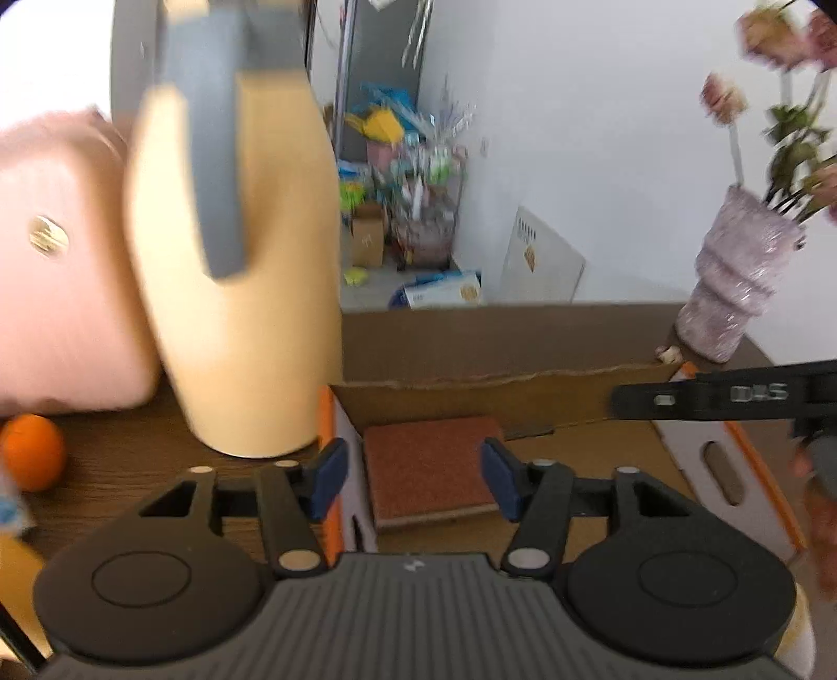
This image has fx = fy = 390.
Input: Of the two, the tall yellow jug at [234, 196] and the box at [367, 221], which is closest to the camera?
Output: the tall yellow jug
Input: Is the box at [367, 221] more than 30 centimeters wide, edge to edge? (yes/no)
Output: no
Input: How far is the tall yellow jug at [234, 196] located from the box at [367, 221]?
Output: ~188.5 centimeters
